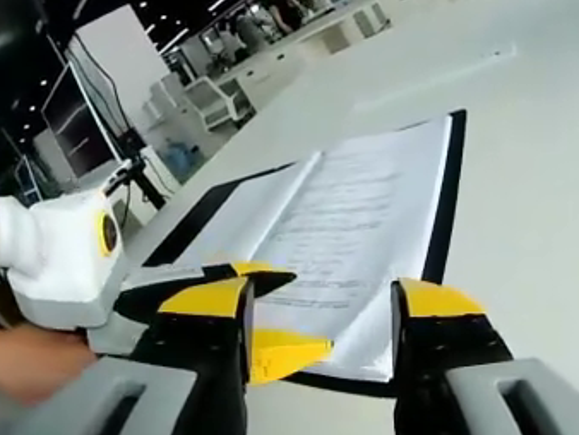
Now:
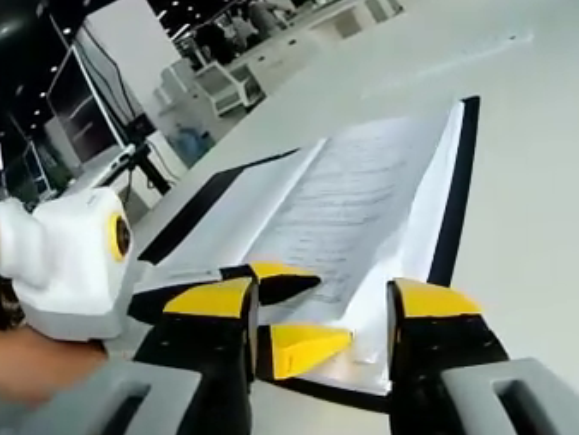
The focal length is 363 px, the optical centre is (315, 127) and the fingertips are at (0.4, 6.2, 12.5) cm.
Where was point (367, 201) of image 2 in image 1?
[362, 208]
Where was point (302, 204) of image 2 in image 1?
[300, 213]
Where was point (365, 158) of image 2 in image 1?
[359, 169]
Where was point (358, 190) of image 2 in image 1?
[353, 199]
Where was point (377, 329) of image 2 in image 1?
[380, 329]
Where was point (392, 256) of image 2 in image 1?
[389, 261]
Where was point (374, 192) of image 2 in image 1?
[368, 200]
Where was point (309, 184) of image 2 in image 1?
[306, 194]
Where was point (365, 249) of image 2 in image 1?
[362, 253]
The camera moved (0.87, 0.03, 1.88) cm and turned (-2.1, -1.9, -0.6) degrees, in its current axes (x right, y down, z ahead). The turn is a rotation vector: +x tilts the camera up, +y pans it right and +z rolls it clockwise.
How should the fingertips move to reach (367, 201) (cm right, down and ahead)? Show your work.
Same point in image 1: (362, 208)
Lens distortion: small
With the camera's turn undone = (362, 208) rotated by (2.1, 1.9, 0.6) degrees = (373, 195)
Disparity in x = 373 - 367 = 6 px, too small to triangulate
Depth ≈ 29.9 cm
Right of the camera ≈ 4.4 cm
Down from the camera ≈ 6.2 cm
Offset = (right, down, depth) - fingertips = (4.4, 6.2, 29.9) - (0.4, 6.2, 12.5) = (4.0, 0.0, 17.4) cm
Between the fingers? no
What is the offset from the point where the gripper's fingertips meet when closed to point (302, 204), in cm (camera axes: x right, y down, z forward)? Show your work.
Same point in image 1: (300, 213)
Lens distortion: small
With the camera's turn undone = (300, 213) rotated by (2.1, 1.9, 0.6) degrees = (311, 199)
Disparity in x = 311 - 302 = 9 px, too small to triangulate
Depth ≈ 34.5 cm
Right of the camera ≈ -1.3 cm
Down from the camera ≈ 7.5 cm
Offset = (right, down, depth) - fingertips = (-1.3, 7.5, 34.5) - (0.4, 6.2, 12.5) = (-1.7, 1.3, 22.0) cm
Between the fingers? no
